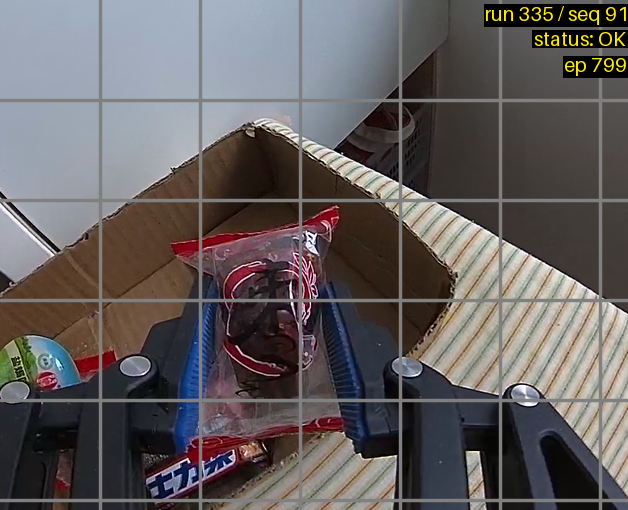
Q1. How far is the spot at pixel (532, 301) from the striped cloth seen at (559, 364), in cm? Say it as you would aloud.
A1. four centimetres

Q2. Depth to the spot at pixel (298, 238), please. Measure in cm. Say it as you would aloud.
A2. twelve centimetres

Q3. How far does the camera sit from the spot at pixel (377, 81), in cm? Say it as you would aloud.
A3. forty-eight centimetres

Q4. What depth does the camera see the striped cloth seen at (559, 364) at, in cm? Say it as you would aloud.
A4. nineteen centimetres

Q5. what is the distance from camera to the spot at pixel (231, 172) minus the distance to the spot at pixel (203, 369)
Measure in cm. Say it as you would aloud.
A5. seventeen centimetres

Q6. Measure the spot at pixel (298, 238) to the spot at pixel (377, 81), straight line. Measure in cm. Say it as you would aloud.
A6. forty-three centimetres

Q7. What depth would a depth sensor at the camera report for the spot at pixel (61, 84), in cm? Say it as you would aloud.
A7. twenty centimetres

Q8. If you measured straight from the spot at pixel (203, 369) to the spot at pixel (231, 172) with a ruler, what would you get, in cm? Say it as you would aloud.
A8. nineteen centimetres

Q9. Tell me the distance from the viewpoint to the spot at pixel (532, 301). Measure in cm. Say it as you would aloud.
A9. twenty-two centimetres

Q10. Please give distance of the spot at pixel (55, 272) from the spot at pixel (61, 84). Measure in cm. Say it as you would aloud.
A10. twelve centimetres

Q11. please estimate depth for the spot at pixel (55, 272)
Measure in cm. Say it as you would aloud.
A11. twenty-two centimetres

